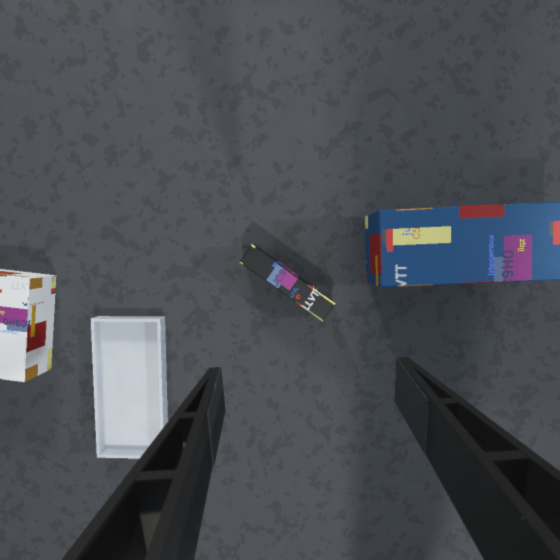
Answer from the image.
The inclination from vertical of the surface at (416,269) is 90°.
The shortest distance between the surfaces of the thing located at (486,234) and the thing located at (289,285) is 29 mm.
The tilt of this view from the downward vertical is 5°.
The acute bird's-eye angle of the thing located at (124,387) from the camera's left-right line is 90°.
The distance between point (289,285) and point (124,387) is 154 mm.
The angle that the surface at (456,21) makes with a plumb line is 90°.
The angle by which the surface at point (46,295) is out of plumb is 0°.
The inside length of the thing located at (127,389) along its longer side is 104 mm.
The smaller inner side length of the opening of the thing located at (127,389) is 48 mm.
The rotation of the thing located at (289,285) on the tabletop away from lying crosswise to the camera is 35°.
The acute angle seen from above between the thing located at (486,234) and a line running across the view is 3°.
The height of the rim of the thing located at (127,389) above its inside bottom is 8 mm.
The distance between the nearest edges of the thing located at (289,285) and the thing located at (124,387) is 75 mm.
